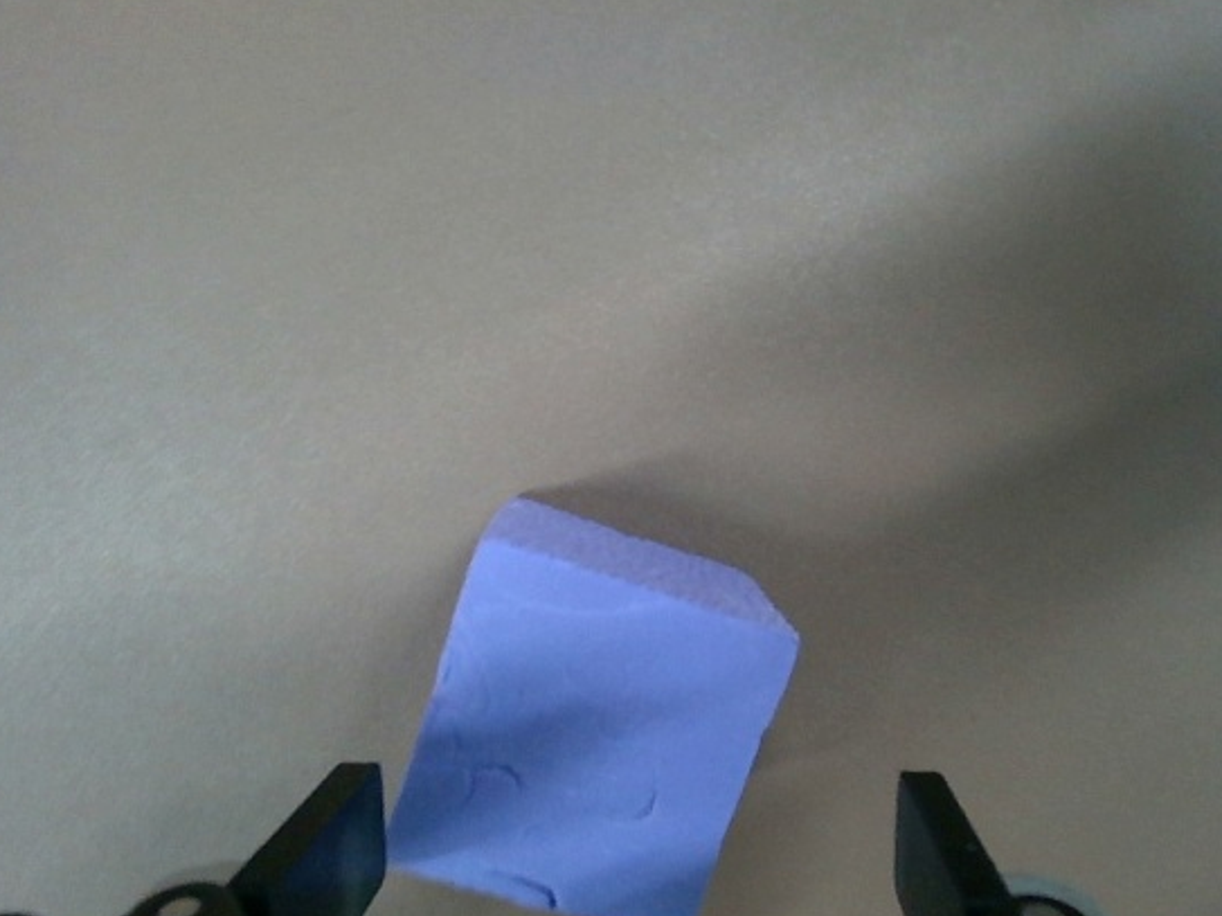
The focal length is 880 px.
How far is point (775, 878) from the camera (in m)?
0.216
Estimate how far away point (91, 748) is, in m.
0.196
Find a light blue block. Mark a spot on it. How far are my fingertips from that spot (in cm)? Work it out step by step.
Where the fingertips would meet: at (640, 814), depth ≈ 16.4 cm
Light blue block: at (615, 667), depth ≈ 14.9 cm
Forward = object depth − fingertip depth = 14.9 − 16.4 = -1.5 cm
Right of the fingertips ≈ -0.3 cm
Down from the fingertips ≈ -3.1 cm
Distance = √(forward² + right² + down²) = √((-1.5)² + (-0.3)² + (-3.1)²) = 3.5 cm
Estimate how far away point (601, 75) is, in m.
0.193
